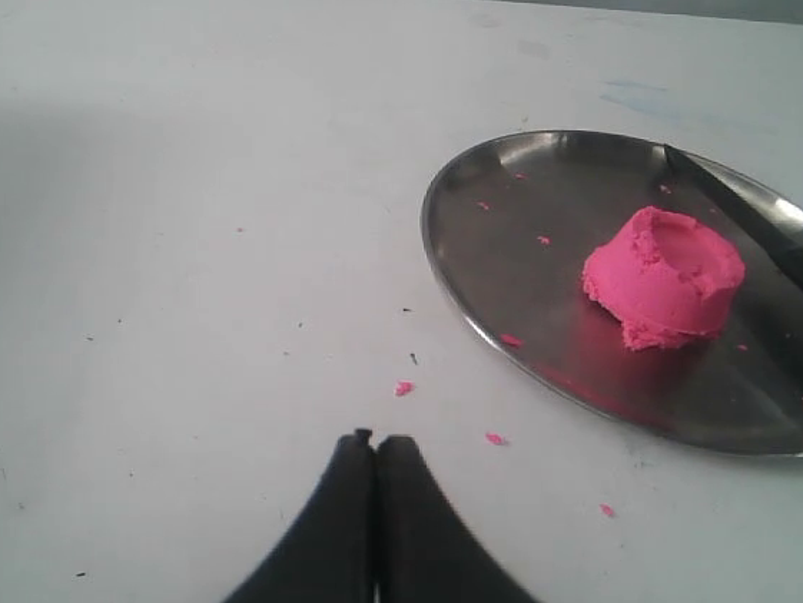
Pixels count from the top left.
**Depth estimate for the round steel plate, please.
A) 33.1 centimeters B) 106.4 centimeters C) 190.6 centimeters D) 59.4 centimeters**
A) 33.1 centimeters

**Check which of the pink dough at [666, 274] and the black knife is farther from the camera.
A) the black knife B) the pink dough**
A) the black knife

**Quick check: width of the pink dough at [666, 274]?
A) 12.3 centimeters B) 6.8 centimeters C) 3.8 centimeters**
B) 6.8 centimeters

